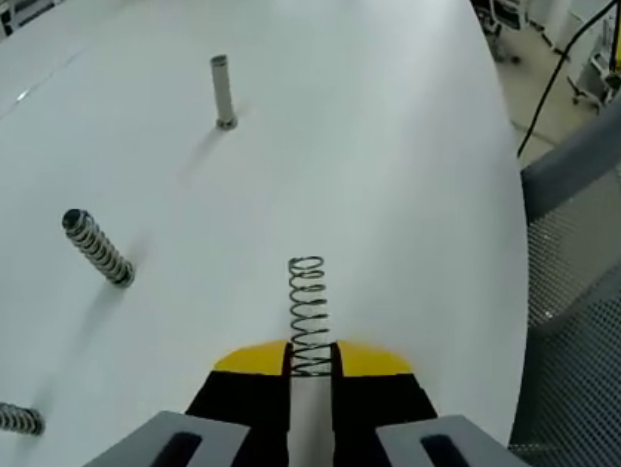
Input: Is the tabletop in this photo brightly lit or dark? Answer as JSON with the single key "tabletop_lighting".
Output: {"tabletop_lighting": "bright"}
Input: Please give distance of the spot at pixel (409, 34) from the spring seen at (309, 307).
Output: Approx. 402 mm
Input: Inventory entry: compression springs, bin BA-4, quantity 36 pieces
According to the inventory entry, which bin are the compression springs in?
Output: Bin BA-4
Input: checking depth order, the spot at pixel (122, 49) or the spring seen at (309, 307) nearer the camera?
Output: The spring seen at (309, 307)
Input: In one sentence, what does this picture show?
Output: A gripper with black and yellow fingers holds a coil spring over a white table, where a plain metal pin and other spring-wrapped parts are also placed.
